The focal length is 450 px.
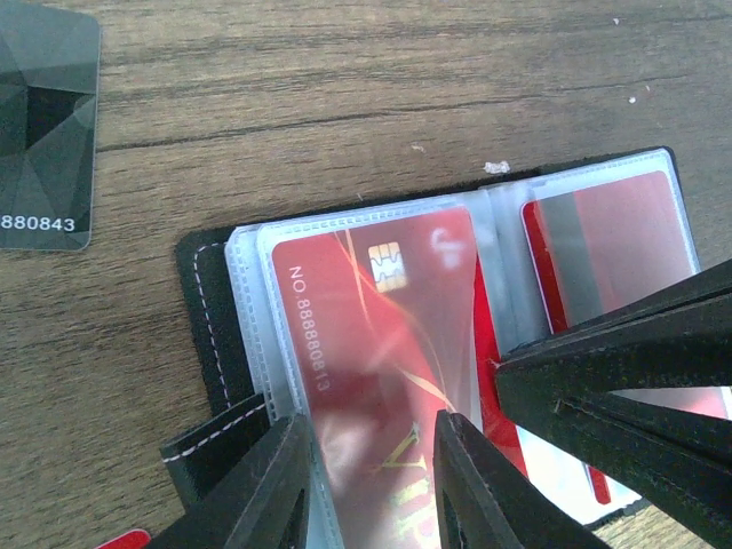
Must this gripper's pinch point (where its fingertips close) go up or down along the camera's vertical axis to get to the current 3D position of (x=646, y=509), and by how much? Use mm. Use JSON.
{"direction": "down", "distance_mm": 38}

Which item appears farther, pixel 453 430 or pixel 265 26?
pixel 265 26

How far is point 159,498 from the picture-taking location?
0.10m

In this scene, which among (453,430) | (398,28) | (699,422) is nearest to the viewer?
(453,430)

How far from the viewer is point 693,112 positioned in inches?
6.24

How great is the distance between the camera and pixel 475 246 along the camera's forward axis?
0.377ft

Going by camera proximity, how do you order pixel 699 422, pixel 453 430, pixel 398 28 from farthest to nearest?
pixel 398 28
pixel 699 422
pixel 453 430

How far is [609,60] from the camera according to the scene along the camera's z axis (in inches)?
5.83

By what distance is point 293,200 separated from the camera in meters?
0.11

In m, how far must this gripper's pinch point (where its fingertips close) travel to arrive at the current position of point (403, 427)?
0.01

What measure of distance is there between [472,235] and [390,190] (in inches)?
0.98

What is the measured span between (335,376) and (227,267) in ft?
0.12

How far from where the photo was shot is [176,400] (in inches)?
3.95

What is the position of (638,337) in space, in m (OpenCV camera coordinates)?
(0.051, 0.011, 0.085)

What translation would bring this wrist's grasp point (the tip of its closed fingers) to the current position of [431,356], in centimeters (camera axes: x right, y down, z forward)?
(1.4, -1.6, 1.2)

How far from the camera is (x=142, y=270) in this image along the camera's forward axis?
0.10 metres

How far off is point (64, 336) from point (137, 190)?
3.5 cm

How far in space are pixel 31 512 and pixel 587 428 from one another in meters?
0.12

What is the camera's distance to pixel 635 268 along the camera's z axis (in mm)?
133

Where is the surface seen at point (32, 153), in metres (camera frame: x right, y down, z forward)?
(-0.072, -0.027, 0.095)

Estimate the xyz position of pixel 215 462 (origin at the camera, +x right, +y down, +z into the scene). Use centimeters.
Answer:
(-3.3, 3.9, 9.5)

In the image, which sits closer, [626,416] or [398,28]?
[626,416]

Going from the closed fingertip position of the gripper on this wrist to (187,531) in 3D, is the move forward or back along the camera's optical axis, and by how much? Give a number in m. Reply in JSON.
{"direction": "back", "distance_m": 0.042}

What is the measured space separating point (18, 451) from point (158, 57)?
3.59 inches

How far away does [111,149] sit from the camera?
0.328ft

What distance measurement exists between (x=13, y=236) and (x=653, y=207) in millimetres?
168
